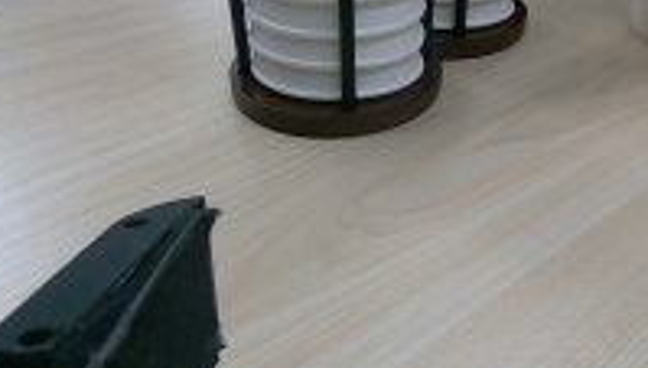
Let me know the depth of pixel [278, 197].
0.292 meters

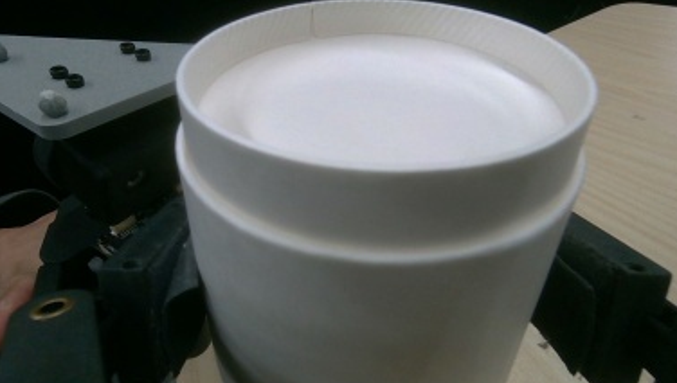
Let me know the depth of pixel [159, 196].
0.141 meters

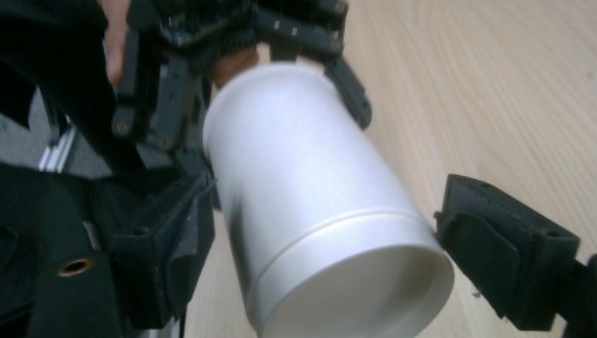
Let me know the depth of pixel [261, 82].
0.142 meters

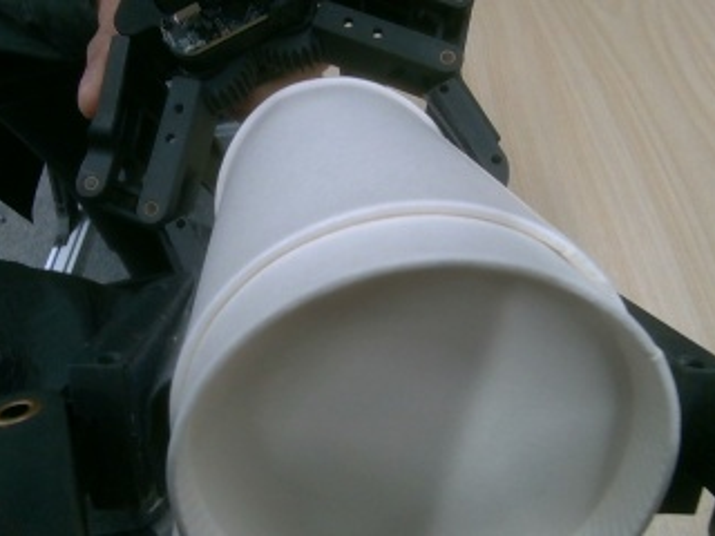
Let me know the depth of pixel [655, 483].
0.070 meters

